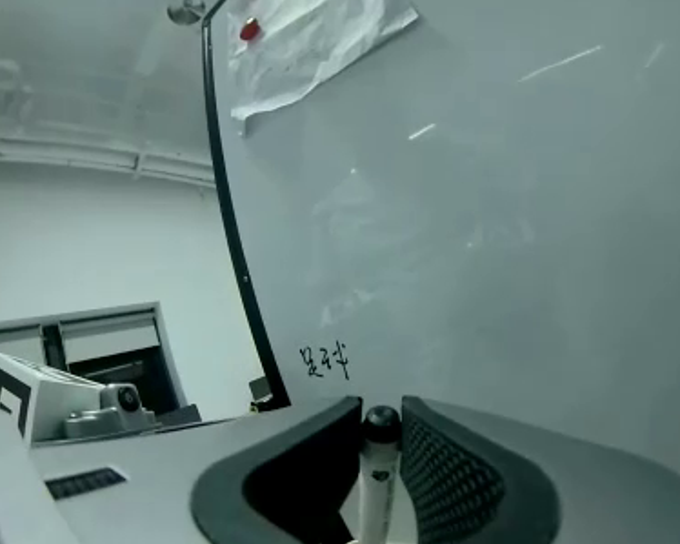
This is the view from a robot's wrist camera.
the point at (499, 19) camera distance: 12.0 cm
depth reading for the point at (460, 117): 14.4 cm
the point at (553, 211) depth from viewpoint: 11.8 cm
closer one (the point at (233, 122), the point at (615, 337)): The point at (615, 337)
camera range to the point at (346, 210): 19.6 cm
